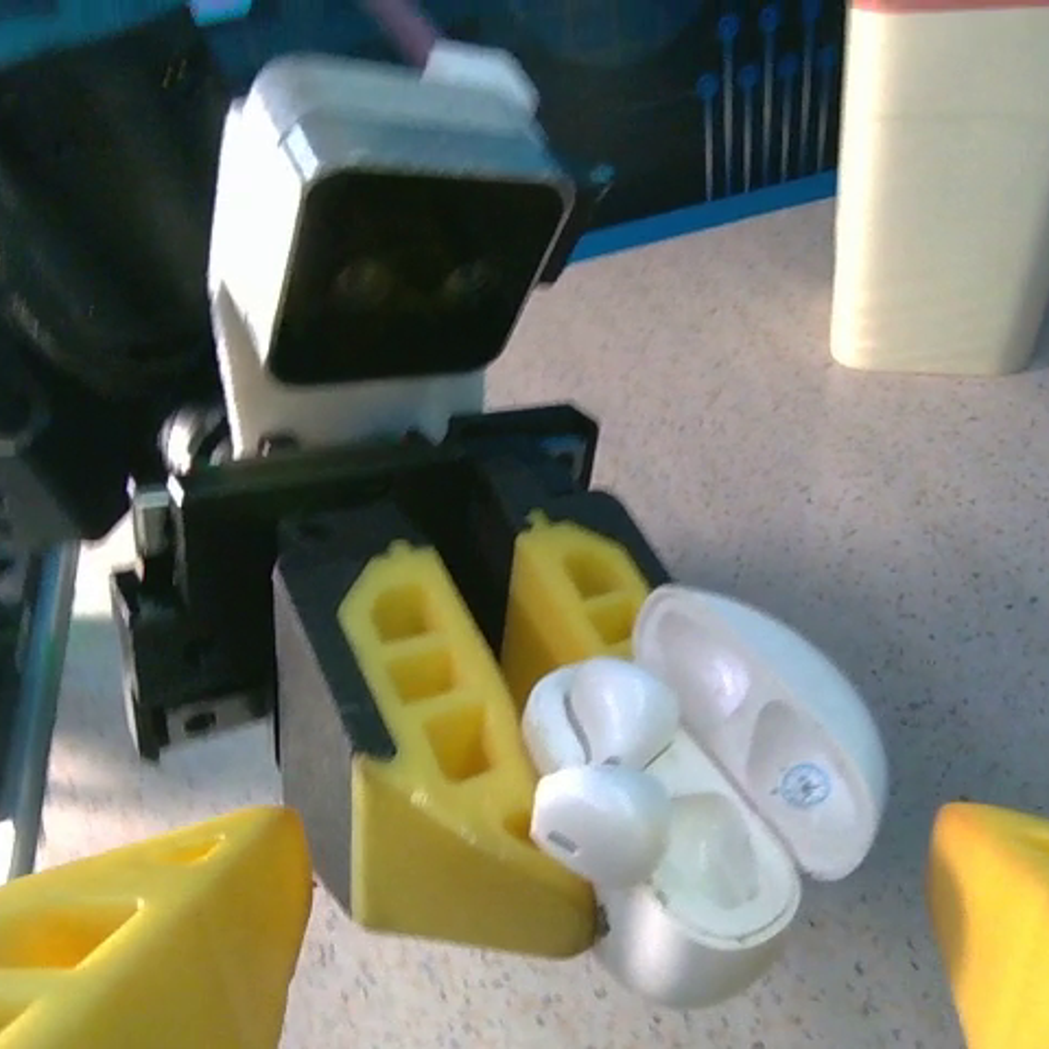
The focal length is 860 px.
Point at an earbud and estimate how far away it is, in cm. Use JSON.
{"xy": [597, 720], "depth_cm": 11.7}
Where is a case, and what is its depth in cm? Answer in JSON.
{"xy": [772, 770], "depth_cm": 11.5}
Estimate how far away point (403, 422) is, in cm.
16.9
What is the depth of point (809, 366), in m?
0.539
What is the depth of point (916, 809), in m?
0.318
